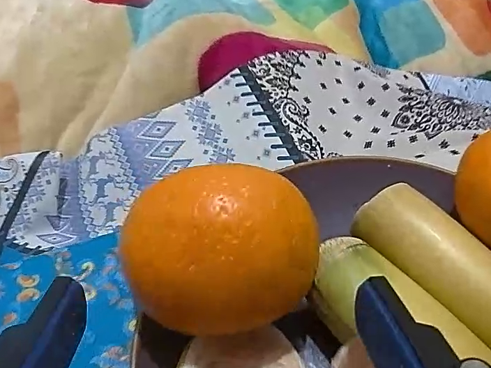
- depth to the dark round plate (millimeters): 201
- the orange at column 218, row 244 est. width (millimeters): 62
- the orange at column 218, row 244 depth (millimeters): 118
